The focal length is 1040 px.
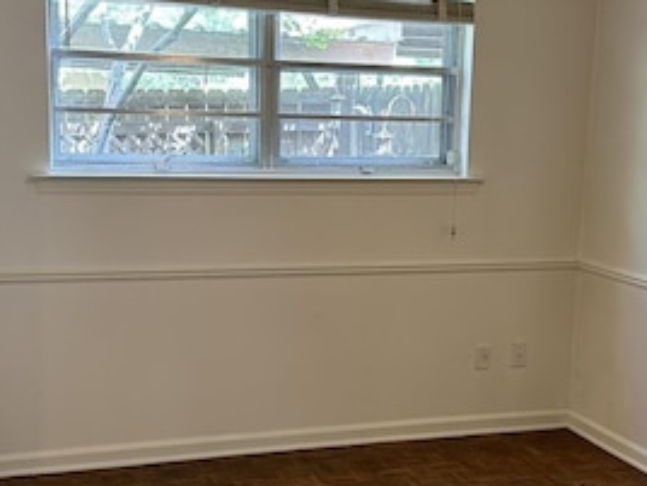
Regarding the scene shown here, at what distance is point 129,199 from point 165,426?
2.94 feet

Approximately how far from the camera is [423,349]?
4354 mm

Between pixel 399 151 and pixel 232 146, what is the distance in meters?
0.71

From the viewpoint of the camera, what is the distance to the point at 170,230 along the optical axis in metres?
3.96

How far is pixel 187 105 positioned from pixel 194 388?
1094mm

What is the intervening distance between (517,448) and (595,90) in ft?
5.08

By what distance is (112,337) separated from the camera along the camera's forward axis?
12.9 feet

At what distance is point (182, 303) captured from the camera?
13.1 feet

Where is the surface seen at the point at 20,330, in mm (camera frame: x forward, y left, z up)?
(3829, 1109, -321)

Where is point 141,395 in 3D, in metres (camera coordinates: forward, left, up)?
(4.00, 0.70, -0.59)

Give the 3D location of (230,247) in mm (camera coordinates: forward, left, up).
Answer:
(4042, 359, -21)

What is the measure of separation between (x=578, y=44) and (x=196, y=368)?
208 cm

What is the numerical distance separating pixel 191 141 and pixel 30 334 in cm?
95

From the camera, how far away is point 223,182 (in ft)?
13.1

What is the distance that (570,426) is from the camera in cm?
456

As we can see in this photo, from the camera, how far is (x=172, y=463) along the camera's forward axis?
404cm

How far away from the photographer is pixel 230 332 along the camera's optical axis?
4075 millimetres

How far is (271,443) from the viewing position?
165 inches
